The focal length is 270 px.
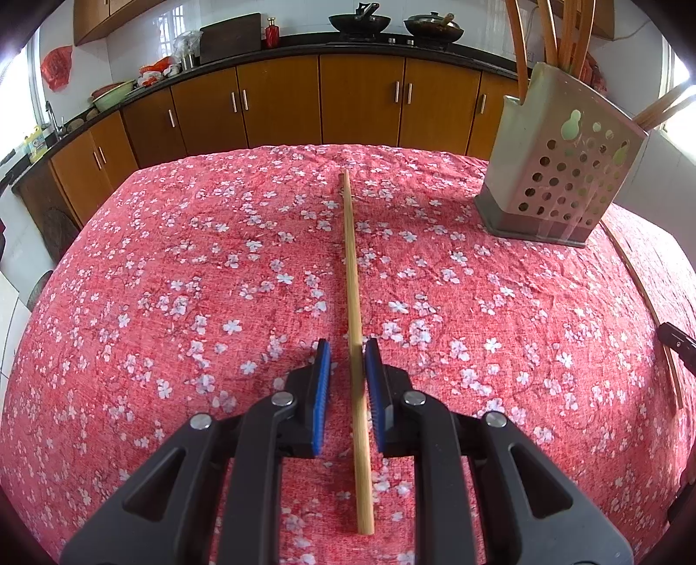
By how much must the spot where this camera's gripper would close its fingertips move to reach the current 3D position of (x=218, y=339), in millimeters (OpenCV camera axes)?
(-71, -4, 3)

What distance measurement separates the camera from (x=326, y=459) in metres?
0.10

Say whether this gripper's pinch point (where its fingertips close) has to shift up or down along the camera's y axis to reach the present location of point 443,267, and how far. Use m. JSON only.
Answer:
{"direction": "up", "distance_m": 0.046}

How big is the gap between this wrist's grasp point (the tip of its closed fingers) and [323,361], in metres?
0.03

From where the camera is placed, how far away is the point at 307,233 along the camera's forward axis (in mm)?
187

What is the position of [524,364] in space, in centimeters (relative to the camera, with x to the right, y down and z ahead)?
(10.1, 4.6, 12.3)

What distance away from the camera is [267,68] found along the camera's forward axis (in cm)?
86.5

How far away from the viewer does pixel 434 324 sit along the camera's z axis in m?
0.14

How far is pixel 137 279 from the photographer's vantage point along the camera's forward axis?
0.524 ft

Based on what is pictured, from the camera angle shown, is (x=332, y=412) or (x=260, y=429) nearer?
(x=260, y=429)

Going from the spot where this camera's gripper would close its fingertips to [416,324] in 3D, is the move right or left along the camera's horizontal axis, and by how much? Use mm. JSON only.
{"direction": "right", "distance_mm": 38}

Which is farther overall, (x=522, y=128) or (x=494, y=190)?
(x=494, y=190)

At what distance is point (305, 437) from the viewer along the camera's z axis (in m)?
0.07

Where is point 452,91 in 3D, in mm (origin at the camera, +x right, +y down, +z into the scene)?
(498, -911, 951)

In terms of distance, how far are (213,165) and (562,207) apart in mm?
363

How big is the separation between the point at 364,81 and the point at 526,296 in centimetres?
121.0

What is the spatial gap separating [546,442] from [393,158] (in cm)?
28.3

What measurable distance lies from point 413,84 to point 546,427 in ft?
4.32

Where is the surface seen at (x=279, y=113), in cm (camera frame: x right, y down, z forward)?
(-32.2, -81.0, 105.3)

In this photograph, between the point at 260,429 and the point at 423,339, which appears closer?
the point at 260,429

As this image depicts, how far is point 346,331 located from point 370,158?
204 millimetres

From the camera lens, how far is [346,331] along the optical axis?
0.456ft

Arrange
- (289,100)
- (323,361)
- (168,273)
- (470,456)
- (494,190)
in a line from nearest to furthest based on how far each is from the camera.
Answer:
(470,456), (323,361), (168,273), (494,190), (289,100)

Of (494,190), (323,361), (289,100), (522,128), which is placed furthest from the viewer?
(289,100)

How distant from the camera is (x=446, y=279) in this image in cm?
16.2

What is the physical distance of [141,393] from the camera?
0.11 metres

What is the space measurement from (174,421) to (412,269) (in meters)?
0.17
